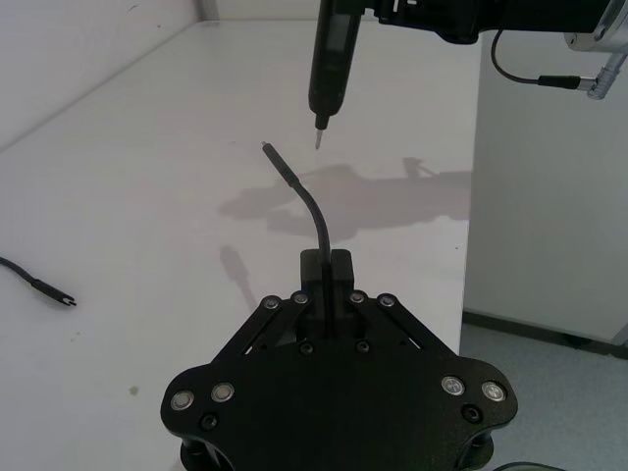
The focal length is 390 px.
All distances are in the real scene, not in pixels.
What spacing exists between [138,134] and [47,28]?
223mm

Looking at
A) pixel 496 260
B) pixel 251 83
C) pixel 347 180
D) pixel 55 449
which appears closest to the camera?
pixel 55 449

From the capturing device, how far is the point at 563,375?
107.4cm

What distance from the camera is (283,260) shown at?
0.301m

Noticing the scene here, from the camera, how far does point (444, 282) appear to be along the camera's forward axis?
0.274 meters

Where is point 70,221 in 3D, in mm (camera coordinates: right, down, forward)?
(-227, -15, 358)

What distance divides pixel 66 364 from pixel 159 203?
163mm

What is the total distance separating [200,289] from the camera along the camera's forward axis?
287mm

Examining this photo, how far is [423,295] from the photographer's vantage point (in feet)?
0.878

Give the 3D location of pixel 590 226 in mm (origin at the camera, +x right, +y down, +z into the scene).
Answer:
(630, -25, 869)

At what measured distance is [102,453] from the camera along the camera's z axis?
208 millimetres

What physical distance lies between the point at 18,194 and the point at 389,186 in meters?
0.378

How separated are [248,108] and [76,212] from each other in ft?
0.787

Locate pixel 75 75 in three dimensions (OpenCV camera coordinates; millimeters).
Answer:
(-357, -243, 574)

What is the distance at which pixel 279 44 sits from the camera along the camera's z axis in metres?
0.675

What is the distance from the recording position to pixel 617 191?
801 mm

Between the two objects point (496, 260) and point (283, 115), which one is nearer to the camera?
point (283, 115)

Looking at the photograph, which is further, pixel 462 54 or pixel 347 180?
pixel 462 54

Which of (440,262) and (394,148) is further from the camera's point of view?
(394,148)

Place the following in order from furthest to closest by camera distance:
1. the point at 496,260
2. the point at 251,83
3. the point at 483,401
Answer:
the point at 496,260 → the point at 251,83 → the point at 483,401

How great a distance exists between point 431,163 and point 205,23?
67.5 cm

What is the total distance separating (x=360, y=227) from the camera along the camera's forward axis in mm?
320

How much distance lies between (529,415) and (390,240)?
38.59 inches
